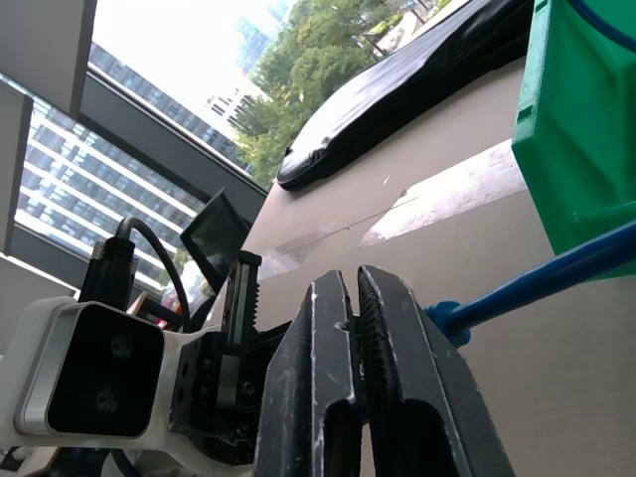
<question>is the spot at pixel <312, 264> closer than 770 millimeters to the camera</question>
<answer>Yes.</answer>
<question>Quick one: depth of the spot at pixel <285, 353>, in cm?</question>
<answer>7.1 centimeters.</answer>
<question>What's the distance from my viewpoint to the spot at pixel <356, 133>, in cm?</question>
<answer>51.7 centimeters.</answer>
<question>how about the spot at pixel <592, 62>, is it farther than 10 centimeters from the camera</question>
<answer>Yes.</answer>
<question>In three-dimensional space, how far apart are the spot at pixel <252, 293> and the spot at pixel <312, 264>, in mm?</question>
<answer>251 millimeters.</answer>
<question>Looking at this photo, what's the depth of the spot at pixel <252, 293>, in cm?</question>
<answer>19.0 centimeters.</answer>
